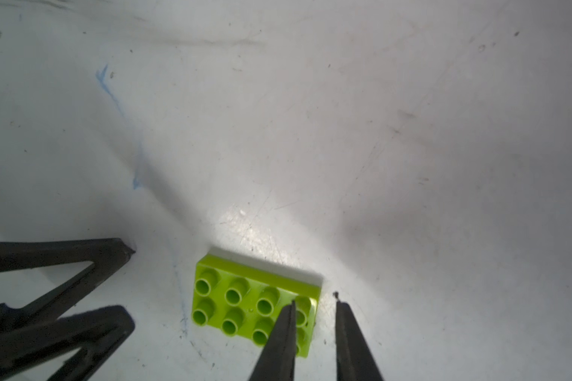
<question>how much distance between gripper fingers and the lime-green brick seen at <243, 296>
Answer in a sentence.</question>
<answer>From the end effector fingertips to the lime-green brick seen at <243, 296> it is 2 in.</answer>
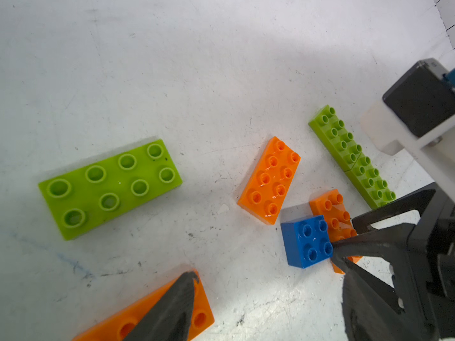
<question>how much distance between gripper fingers and the blue brick seen at <308, 245>
Answer in a sentence.</question>
<answer>From the end effector fingertips to the blue brick seen at <308, 245> it is 3 in.</answer>
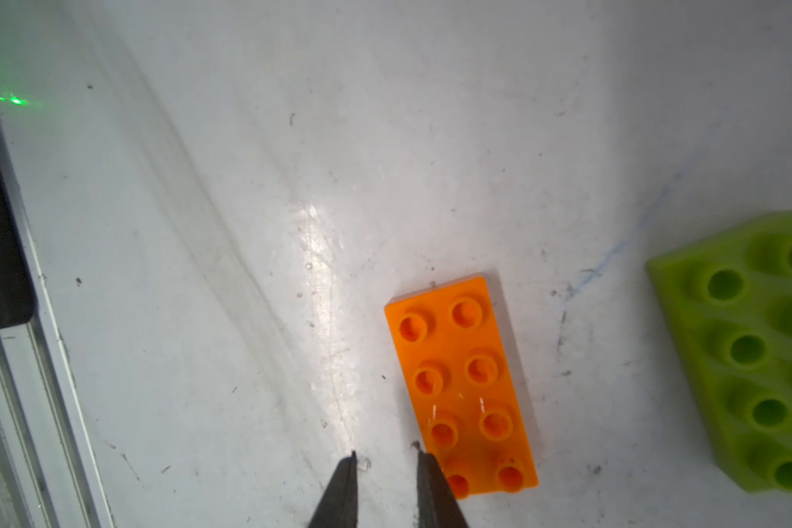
<question>how much distance between gripper fingers and the lime-green brick seen at <762, 324>
Answer in a sentence.</question>
<answer>From the end effector fingertips to the lime-green brick seen at <762, 324> it is 4 in.</answer>
